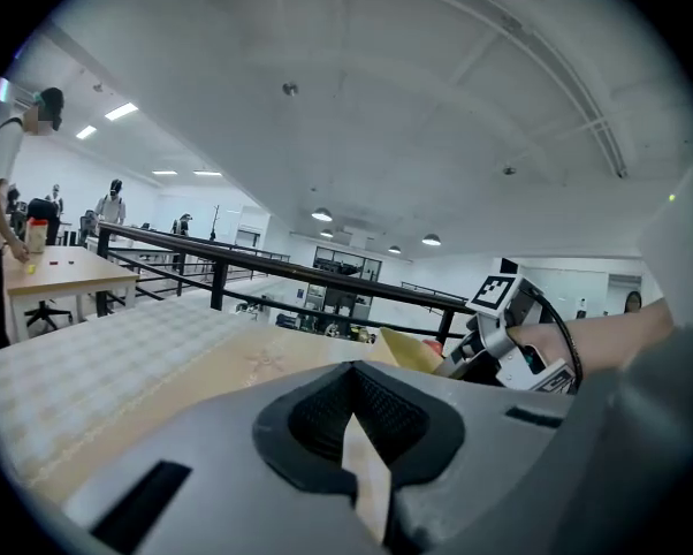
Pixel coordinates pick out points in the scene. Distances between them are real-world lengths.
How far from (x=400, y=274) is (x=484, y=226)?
422.8cm

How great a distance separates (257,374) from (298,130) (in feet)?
12.74

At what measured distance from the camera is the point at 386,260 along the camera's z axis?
759.3 cm

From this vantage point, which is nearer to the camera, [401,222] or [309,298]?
[401,222]

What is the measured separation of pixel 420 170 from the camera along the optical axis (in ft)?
10.72

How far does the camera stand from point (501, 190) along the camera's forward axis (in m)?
2.85

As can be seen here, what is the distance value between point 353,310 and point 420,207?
5403 mm

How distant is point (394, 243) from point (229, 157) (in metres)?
6.30

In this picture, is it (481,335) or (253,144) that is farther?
(253,144)

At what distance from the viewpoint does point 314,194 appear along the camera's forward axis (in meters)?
4.92

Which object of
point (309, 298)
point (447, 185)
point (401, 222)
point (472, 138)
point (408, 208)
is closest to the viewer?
point (472, 138)

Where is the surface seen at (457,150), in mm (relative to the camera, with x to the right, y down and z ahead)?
(2028, -2333, 2422)

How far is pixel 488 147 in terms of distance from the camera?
2.07 m

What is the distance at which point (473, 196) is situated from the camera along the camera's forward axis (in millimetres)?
3426

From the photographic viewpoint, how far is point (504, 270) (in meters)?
3.66

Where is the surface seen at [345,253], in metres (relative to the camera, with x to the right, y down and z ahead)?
(-0.025, -1.012, 7.363)

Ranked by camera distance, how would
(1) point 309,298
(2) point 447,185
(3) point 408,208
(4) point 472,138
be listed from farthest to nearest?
(1) point 309,298 → (3) point 408,208 → (2) point 447,185 → (4) point 472,138

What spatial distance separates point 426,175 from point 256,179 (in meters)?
3.69

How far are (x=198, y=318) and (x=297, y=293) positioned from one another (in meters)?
7.28

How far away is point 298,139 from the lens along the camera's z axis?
2.90 m

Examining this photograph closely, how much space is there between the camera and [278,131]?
2583 mm

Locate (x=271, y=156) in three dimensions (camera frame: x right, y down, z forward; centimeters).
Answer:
(-154.2, -247.4, 295.6)

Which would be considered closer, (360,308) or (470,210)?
(470,210)
